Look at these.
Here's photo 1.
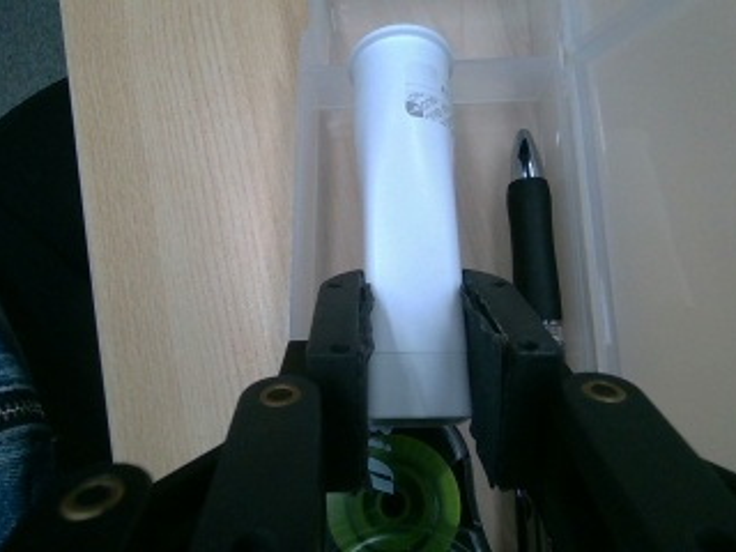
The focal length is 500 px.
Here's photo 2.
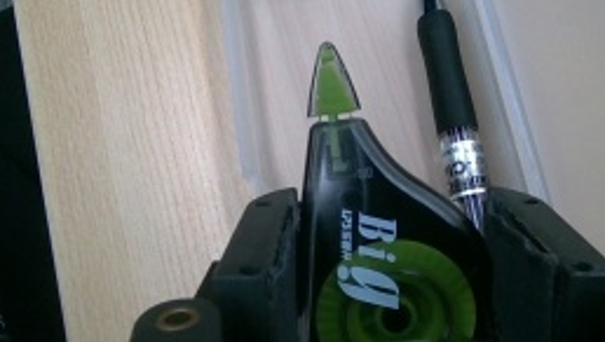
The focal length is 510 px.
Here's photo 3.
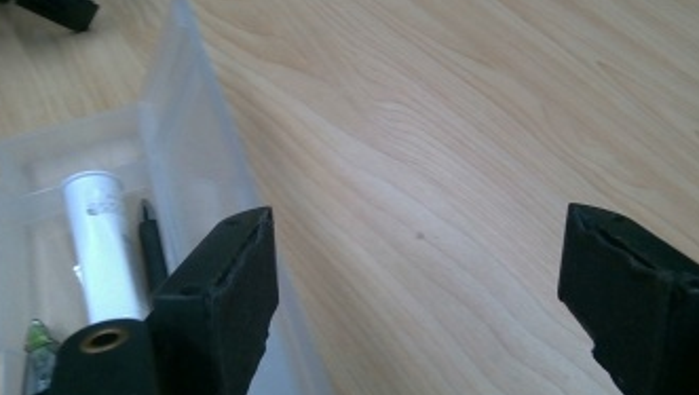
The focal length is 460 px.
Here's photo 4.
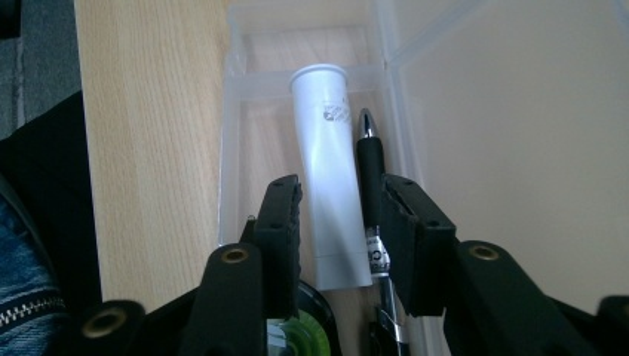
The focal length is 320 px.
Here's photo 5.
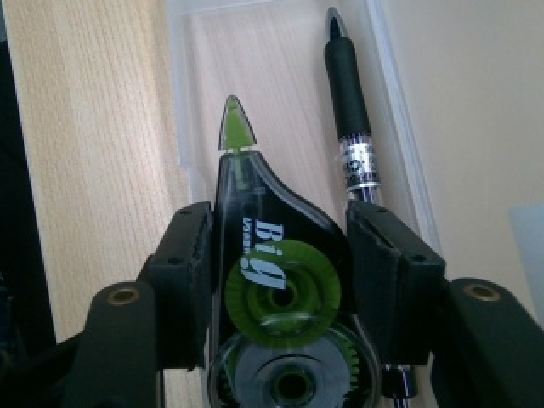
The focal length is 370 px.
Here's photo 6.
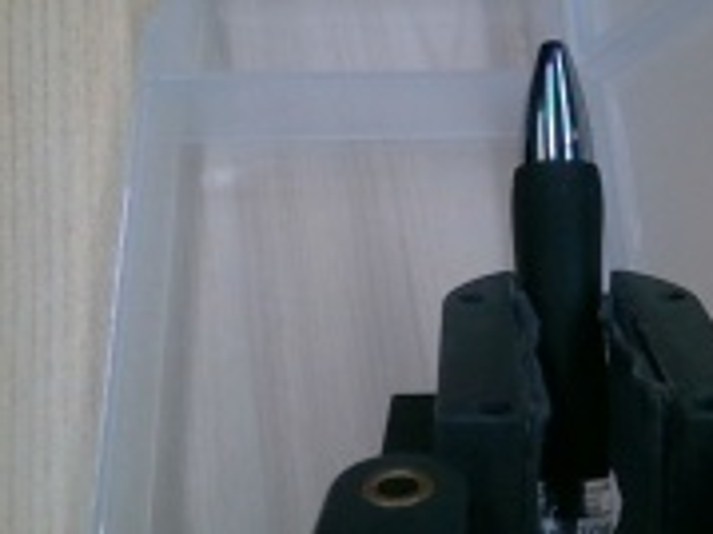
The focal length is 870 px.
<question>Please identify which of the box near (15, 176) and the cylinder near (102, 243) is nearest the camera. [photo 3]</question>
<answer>The cylinder.</answer>
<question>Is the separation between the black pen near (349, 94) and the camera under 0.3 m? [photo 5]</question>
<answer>Yes.</answer>
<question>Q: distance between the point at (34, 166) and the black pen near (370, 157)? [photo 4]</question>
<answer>0.239 m.</answer>
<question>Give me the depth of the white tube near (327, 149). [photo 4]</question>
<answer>0.116 m.</answer>
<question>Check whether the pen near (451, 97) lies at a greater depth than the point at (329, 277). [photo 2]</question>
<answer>Yes.</answer>
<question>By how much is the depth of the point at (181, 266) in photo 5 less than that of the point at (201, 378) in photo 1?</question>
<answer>0.069 m.</answer>
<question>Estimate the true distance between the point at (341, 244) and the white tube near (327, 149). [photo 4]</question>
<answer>0.035 m.</answer>
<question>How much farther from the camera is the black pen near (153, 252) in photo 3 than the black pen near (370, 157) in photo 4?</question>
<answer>0.083 m.</answer>
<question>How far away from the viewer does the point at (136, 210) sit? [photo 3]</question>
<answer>0.246 m.</answer>
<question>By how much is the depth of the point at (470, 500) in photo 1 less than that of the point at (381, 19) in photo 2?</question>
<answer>0.050 m.</answer>
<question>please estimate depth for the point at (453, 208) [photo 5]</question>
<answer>0.137 m.</answer>
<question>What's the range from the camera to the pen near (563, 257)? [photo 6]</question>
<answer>0.094 m.</answer>
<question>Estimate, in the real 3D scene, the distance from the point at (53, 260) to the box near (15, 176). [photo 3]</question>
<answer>0.062 m.</answer>
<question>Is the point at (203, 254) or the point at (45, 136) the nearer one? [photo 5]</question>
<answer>The point at (203, 254).</answer>
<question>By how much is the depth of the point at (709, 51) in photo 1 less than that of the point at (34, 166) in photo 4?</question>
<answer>0.077 m.</answer>
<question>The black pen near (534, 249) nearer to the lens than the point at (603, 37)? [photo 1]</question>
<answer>Yes.</answer>
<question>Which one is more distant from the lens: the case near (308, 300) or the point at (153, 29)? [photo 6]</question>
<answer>The point at (153, 29).</answer>
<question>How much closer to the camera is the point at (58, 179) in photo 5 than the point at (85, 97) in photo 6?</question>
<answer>0.032 m.</answer>
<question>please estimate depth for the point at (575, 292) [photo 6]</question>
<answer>0.094 m.</answer>
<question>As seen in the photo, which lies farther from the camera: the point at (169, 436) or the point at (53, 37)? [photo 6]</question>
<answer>The point at (53, 37).</answer>
